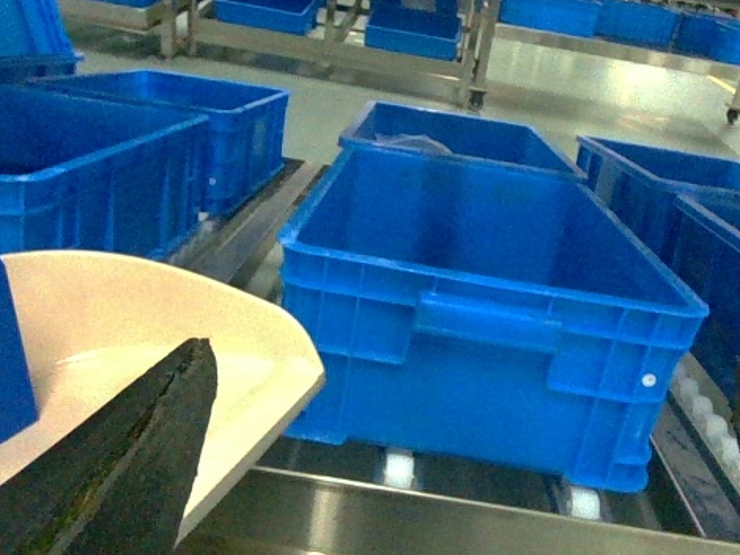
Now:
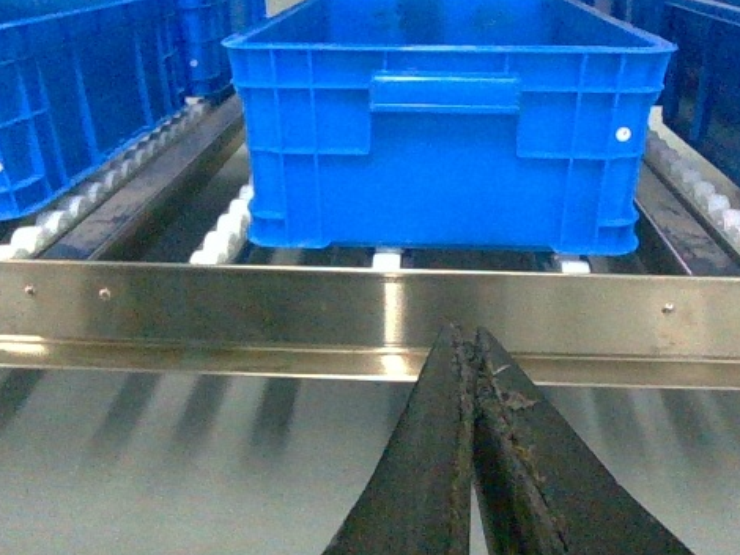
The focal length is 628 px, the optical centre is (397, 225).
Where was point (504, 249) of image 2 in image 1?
[517, 466]
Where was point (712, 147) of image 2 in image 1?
[708, 355]
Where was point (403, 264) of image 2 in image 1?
[415, 473]
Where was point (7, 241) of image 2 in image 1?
hidden
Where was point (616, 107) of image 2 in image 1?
[647, 358]
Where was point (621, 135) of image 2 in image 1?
[646, 381]
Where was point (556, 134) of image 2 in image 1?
[586, 373]
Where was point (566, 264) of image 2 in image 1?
[576, 495]
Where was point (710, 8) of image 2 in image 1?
[720, 230]
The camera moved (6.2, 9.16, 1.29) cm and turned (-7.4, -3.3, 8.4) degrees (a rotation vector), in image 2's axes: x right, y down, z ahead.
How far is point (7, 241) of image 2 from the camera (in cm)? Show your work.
Same point in image 1: hidden, so can't triangulate
Estimated depth ≈ 57.2 cm
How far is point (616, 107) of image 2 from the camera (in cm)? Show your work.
Same point in image 1: (647, 358)
Lens distortion: small
Without the rotation = (647, 358) rotated by (7.4, 3.3, -8.4) degrees = (697, 237)
Disparity in y = 237 - 107 = 130 px
Pixels from centre = 237 - 225 = 12 px
Depth = (focal length · move down - pixels from centre · move ahead) / disparity = (628 · 9.16 - 12 · 1.29) / 130 = (5752.48 - 15.48) / 130 = 5737 / 130 = 44.1 cm
